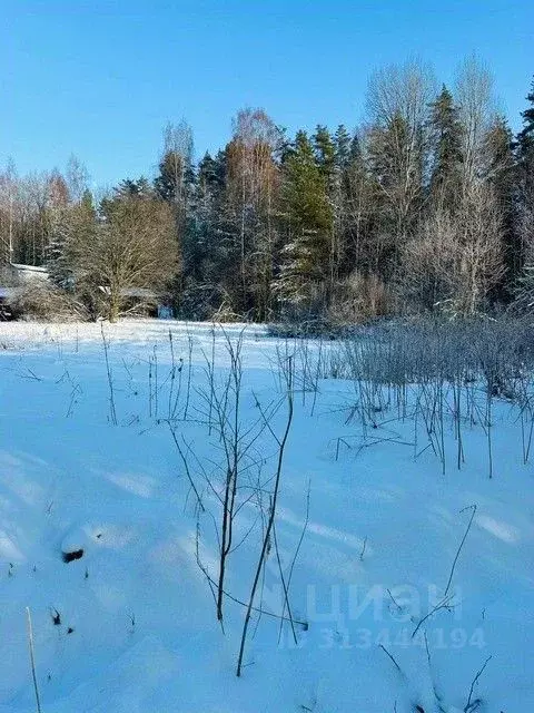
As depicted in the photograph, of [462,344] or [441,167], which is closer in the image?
[462,344]

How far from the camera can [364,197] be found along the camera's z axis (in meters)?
24.2

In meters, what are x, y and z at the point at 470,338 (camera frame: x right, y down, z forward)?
(2.40, -0.22, 5.78)

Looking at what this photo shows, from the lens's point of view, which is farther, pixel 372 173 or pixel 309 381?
pixel 372 173

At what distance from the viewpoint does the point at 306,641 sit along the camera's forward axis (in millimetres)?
1789

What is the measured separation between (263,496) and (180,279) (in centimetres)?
2484

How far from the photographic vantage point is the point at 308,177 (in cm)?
2369

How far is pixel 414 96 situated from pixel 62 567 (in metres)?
26.4

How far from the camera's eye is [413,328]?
6.94m

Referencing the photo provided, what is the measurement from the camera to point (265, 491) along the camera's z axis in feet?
8.16

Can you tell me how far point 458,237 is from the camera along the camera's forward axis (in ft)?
61.0

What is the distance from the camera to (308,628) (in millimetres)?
1843

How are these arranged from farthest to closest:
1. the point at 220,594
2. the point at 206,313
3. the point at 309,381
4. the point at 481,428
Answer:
the point at 206,313 > the point at 309,381 > the point at 481,428 > the point at 220,594

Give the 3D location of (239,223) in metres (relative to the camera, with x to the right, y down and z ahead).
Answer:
(-1.47, -7.19, 26.38)

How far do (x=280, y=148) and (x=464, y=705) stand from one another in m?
31.7

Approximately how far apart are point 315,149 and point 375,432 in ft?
87.8

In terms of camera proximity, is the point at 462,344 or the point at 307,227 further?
the point at 307,227

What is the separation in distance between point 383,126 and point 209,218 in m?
10.5

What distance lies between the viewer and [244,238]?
2603 cm

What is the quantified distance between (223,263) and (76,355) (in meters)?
19.1

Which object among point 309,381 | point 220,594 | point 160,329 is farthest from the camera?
point 160,329

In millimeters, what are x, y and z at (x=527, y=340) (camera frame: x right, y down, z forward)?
(3291, -203, 6156)

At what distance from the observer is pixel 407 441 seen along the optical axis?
3133 millimetres
